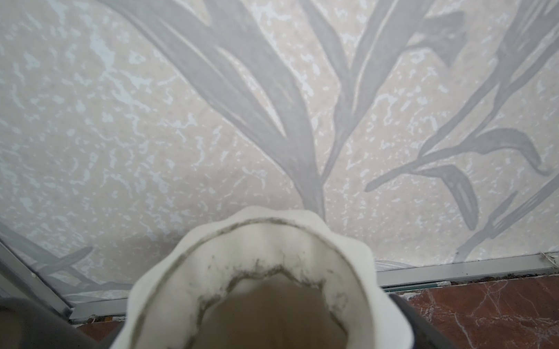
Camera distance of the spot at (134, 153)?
Somewhere near 23.0 centimetres.
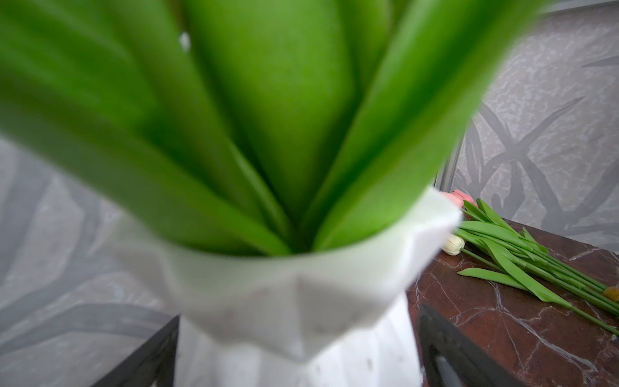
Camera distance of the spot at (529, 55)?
Somewhere near 41.2 centimetres.
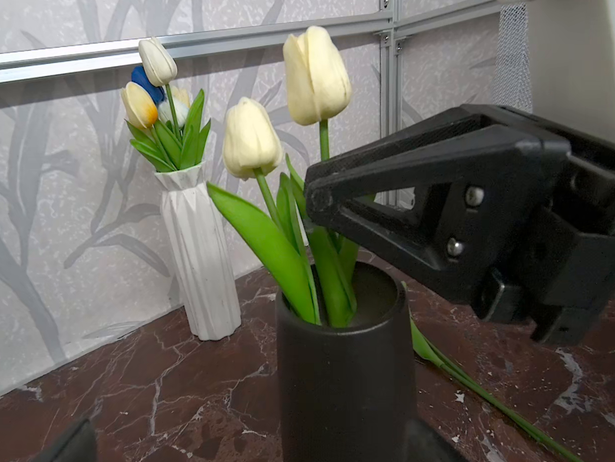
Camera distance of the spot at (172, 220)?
Somewhere near 41.4 centimetres.
